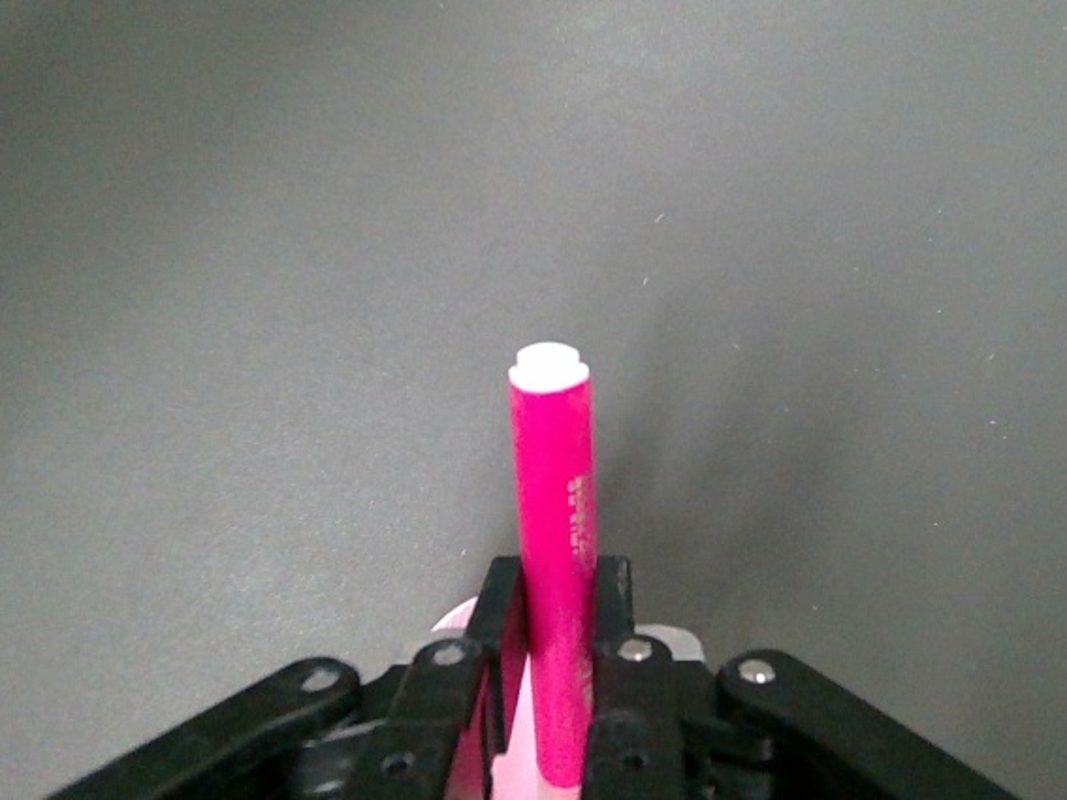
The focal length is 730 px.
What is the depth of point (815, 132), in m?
0.31
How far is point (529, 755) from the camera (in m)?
0.18
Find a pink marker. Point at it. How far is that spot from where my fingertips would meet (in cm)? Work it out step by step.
Where the fingertips would meet: at (562, 632), depth ~ 16.4 cm
Pink marker: at (550, 377), depth ~ 13.4 cm
Forward = object depth - fingertip depth = 13.4 - 16.4 = -3.0 cm
Right of the fingertips ~ 0.0 cm
Down from the fingertips ~ -5.8 cm
Distance = sqrt(forward**2 + right**2 + down**2) = sqrt((-3.0)**2 + 0.0**2 + (-5.8)**2) = 6.5 cm
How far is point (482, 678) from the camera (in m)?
0.12
